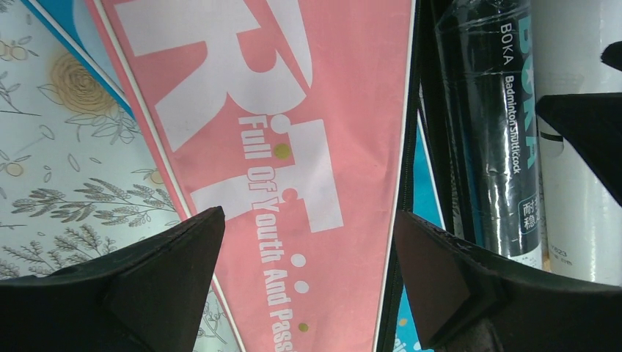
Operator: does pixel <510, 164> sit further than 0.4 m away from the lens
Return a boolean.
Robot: false
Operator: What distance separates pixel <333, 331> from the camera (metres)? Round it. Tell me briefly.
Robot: Pixel <333, 331> sits about 0.26 m away.
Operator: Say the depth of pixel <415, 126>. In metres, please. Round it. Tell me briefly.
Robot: I'd say 0.26 m.
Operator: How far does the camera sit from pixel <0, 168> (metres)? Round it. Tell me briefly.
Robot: Its depth is about 0.21 m.
